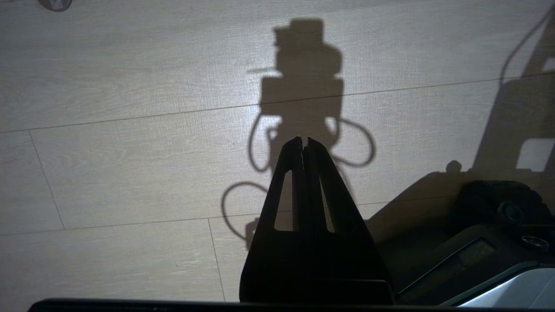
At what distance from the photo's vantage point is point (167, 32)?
1.440ft

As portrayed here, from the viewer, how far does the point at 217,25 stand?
435 mm

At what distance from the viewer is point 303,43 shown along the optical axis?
439 mm

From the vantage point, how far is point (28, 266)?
584mm

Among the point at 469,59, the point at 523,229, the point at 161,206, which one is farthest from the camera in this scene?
the point at 161,206

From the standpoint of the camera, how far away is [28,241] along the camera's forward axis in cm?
56.5

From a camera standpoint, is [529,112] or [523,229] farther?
[529,112]

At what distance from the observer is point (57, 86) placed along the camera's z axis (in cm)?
46.9

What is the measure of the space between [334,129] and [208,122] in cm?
21.4

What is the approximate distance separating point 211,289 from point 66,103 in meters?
0.439

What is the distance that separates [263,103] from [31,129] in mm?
415

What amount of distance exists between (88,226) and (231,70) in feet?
1.363

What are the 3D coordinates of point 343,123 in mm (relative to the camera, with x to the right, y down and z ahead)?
(109, -60, 472)

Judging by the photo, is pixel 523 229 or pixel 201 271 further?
pixel 201 271

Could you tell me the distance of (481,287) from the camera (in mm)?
275

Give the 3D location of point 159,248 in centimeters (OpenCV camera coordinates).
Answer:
(-23.4, 17.5, 55.4)

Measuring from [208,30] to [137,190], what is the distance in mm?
310

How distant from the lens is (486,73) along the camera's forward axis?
17.40 inches

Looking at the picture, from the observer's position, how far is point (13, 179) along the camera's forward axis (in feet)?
1.722

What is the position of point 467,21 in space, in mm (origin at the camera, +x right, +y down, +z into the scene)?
(287, -208, 422)

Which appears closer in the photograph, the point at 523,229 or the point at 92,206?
the point at 523,229

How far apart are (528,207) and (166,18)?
578 mm

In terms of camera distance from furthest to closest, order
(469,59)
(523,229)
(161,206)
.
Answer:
(161,206)
(469,59)
(523,229)
